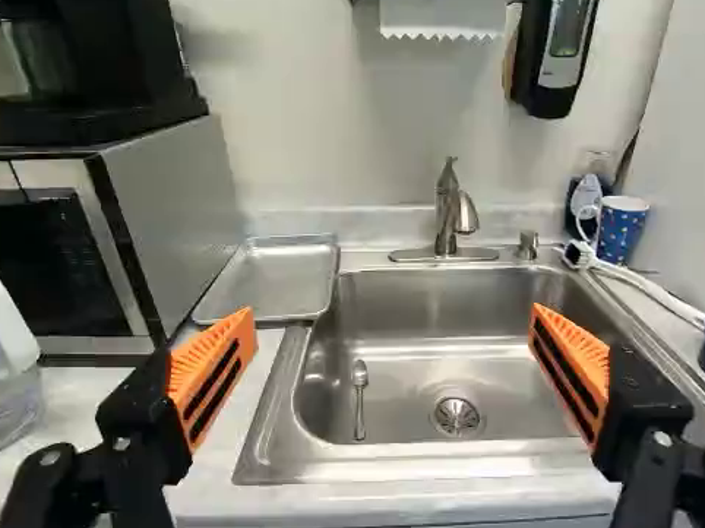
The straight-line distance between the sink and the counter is 8.1 cm.
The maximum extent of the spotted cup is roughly 14.9 cm.
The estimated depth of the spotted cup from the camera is 73.0 cm.
